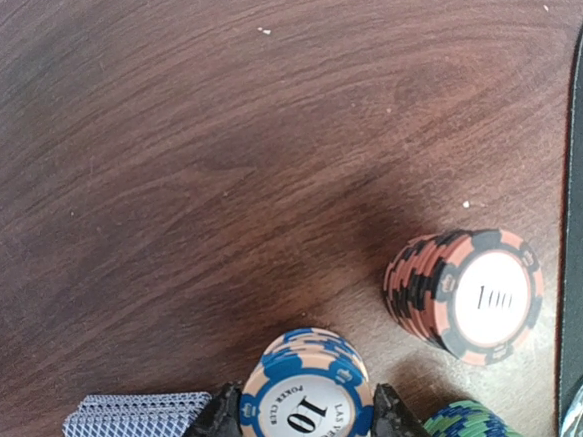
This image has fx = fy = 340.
1. In terms of distance to the camera, which is greater: point (391, 423) or point (50, 4)?
point (50, 4)
2. Using depth, how far is point (207, 48) from point (304, 423)? Give it in cm.
14.3 centimetres
3. Could you figure out which of point (60, 188) and point (304, 423) is farther away?
point (60, 188)
4. please estimate depth for point (302, 69)
Give it in cm.
12.7 centimetres
